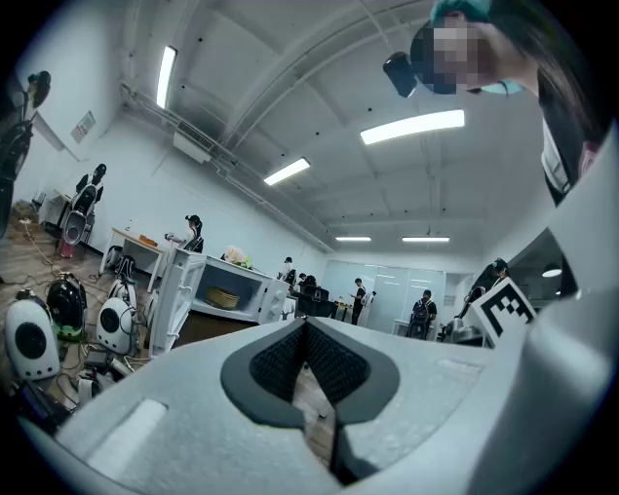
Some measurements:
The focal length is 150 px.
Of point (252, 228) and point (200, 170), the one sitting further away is point (252, 228).
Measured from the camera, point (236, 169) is 3.07 meters away.
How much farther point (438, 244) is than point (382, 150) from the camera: 1.56 meters.
